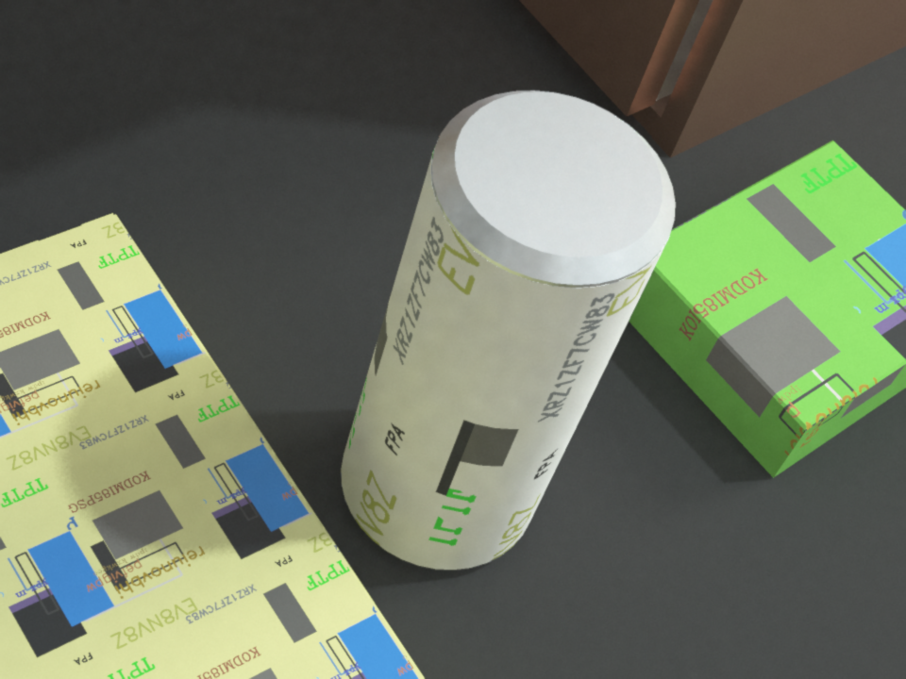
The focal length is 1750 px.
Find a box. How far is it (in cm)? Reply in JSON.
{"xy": [786, 306], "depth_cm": 50.2}
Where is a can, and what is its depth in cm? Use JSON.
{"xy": [500, 322], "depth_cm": 36.8}
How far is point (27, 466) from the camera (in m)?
0.419
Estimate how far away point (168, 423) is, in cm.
43.4
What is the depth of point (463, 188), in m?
0.359
